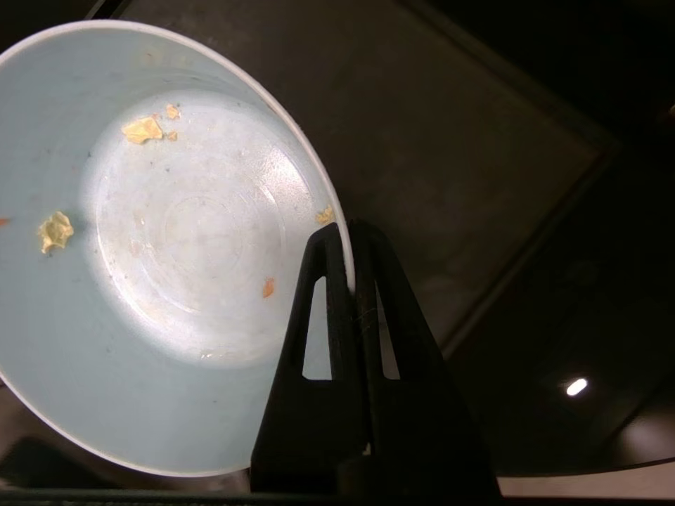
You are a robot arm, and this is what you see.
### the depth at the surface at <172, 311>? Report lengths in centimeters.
28.2 cm

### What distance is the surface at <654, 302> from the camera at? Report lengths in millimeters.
328 mm

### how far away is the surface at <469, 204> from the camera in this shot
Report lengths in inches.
13.2 in

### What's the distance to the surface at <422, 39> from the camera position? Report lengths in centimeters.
33.8 cm

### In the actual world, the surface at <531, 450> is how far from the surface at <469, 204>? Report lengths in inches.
7.0 in

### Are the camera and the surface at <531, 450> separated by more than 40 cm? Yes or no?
no

